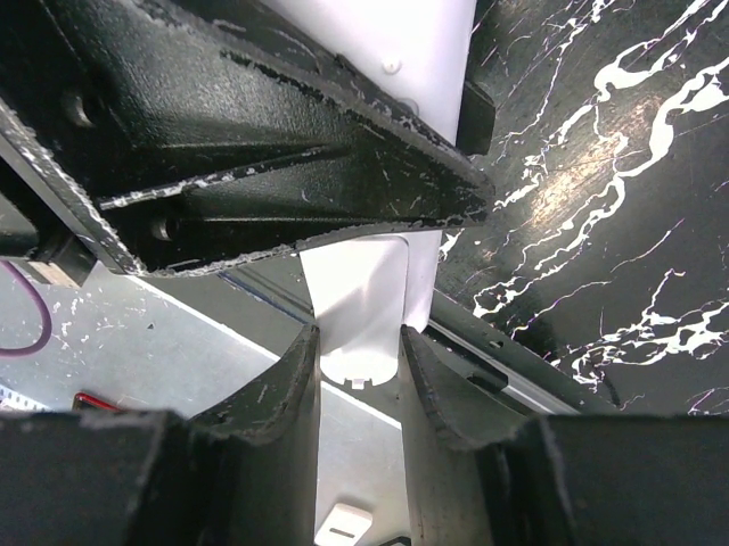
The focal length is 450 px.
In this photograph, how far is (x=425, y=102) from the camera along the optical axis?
0.287ft

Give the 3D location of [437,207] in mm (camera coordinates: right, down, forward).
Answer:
(15, -15, 97)

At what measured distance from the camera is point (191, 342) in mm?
445

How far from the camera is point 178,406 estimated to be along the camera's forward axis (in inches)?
20.81

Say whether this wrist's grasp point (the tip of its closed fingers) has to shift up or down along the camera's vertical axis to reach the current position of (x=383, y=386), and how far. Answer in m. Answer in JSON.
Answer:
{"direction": "down", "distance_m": 0.085}

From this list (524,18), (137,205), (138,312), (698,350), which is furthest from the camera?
(138,312)

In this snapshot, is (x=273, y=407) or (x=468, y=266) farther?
(x=468, y=266)

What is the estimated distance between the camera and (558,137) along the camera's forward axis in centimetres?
26.1

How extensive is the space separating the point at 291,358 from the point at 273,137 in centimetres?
5.3

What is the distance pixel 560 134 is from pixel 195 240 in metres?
0.23

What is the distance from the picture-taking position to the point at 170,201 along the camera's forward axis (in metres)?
0.10

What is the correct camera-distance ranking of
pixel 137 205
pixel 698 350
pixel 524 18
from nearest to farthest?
pixel 137 205, pixel 524 18, pixel 698 350

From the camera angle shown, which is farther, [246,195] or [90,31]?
[246,195]

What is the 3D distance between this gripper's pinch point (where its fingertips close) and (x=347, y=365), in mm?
12

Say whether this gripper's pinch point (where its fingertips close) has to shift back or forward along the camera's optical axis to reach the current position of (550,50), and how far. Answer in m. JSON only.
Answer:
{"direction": "forward", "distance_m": 0.085}

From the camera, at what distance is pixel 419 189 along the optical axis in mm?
94

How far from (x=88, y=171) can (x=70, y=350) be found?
516 millimetres

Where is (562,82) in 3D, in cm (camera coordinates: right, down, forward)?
(10.6, -10.7, 24.3)

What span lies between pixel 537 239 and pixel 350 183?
24.3cm

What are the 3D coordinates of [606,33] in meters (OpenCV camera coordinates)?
(0.121, -0.125, 0.225)

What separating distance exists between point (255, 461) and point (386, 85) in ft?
0.22

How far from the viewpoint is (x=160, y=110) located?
0.08 metres

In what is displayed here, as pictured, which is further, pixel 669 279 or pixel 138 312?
pixel 138 312

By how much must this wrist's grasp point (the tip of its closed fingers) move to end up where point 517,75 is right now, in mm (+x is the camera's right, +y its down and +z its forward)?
(84, -131, 95)

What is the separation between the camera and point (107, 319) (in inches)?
17.59

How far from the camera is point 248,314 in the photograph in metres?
0.40
